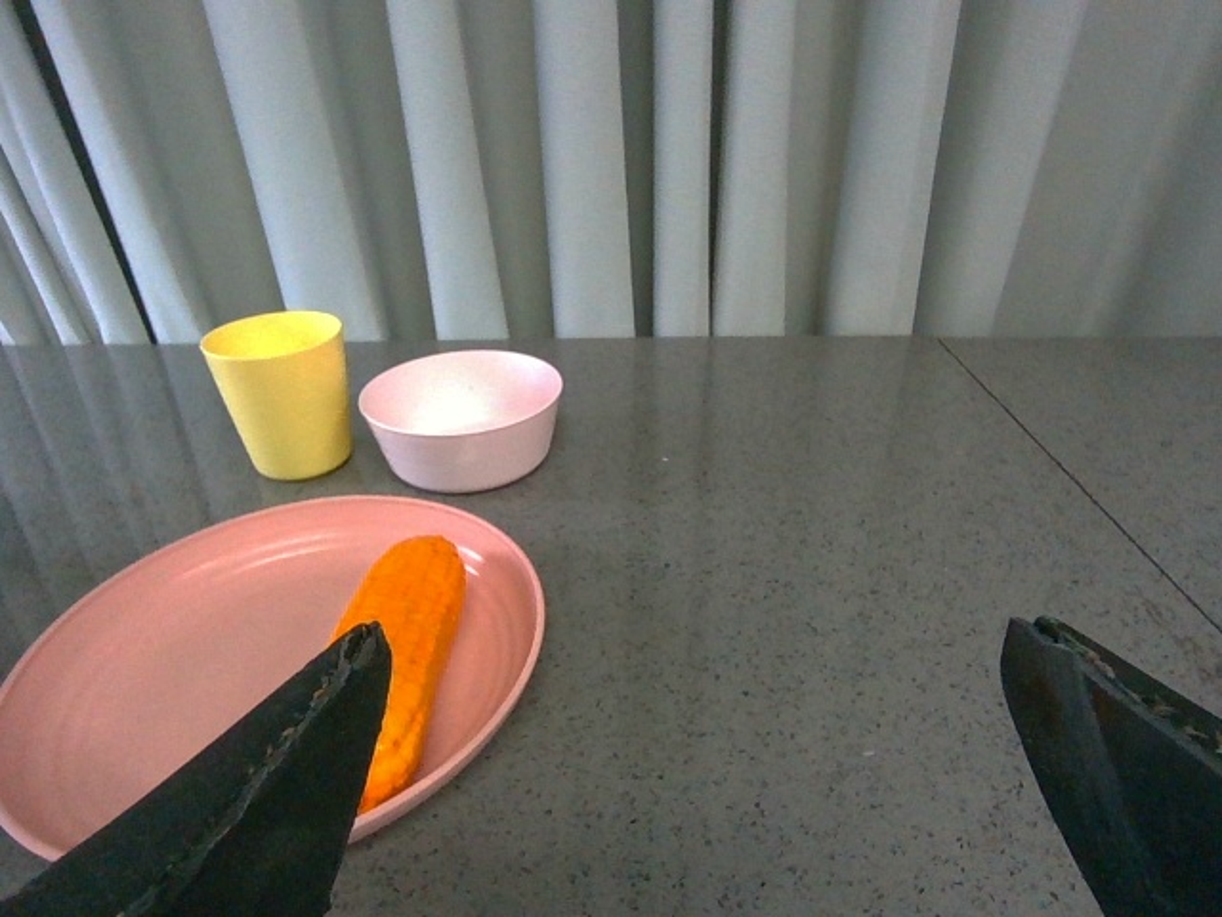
Is the strip of image to the left of the orange corn narrower than the strip to its right? yes
Sliding a ruler held flat across the picture from its top edge downward, which of the orange corn or the cup does the ruler reach first? the cup
If a grasp were aimed at the exact centre of this view, on which side of the gripper would the orange corn be, right or left? left
